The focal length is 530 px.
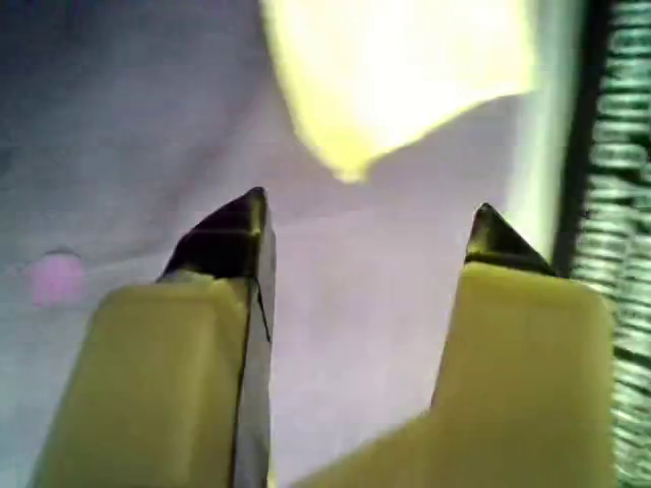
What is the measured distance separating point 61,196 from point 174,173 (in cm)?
4.9

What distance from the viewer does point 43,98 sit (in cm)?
19.3

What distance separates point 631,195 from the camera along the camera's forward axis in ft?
1.587

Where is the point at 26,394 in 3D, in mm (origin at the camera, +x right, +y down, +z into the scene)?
(-127, 54, 214)

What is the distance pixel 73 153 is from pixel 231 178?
73mm

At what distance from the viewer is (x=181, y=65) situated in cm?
22.5

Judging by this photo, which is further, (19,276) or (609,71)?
(609,71)

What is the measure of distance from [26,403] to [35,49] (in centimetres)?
14.0

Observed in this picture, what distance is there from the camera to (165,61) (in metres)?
0.220

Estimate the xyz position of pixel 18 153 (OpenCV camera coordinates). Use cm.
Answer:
(-11.8, -4.2, 19.3)

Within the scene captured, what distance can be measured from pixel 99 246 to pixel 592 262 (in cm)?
46.2

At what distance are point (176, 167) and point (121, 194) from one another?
27 millimetres

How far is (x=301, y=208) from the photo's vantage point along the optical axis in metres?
0.276

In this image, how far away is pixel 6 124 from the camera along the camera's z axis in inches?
7.39

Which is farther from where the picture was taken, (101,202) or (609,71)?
(609,71)

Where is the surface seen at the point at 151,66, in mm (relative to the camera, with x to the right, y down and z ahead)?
(-76, -83, 217)

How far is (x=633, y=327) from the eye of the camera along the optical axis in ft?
1.641

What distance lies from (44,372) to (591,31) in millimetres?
519

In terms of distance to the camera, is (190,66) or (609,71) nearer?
(190,66)

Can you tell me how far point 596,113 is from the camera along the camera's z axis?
48.9cm

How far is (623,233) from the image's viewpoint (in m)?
0.493
